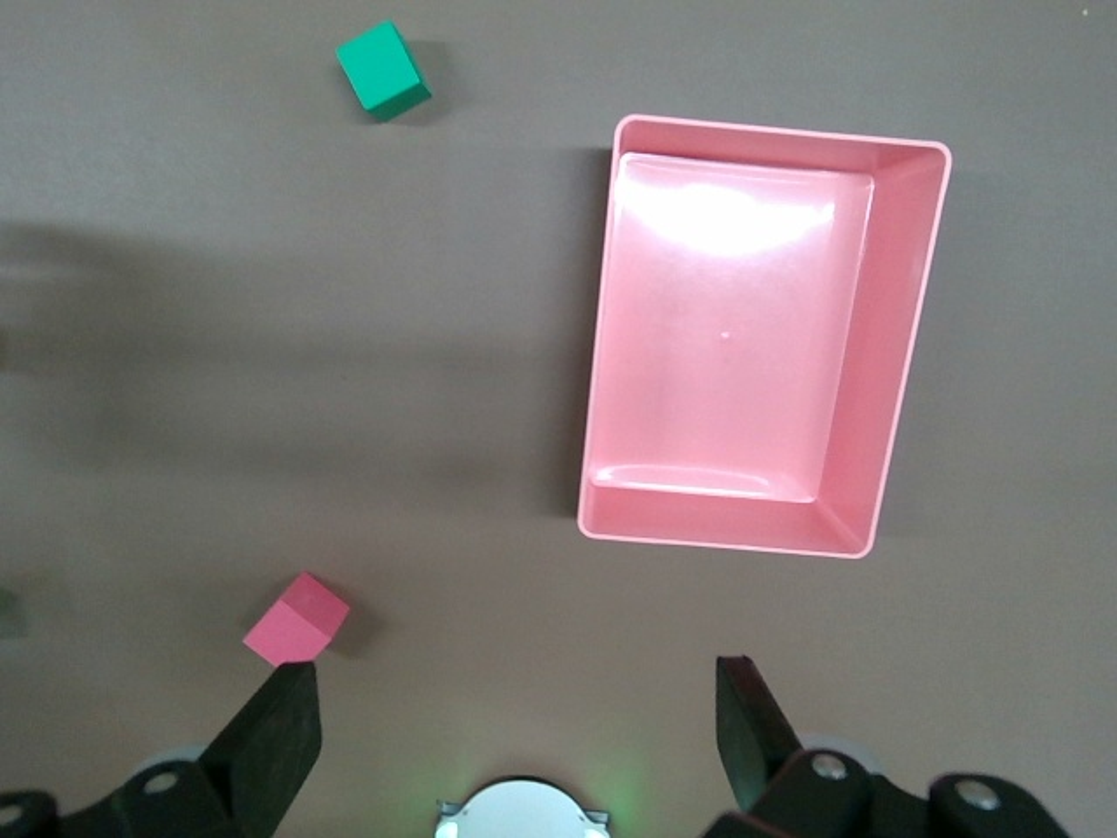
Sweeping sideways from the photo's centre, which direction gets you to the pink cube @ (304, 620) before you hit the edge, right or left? left
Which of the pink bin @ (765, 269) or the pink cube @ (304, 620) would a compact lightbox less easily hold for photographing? the pink bin
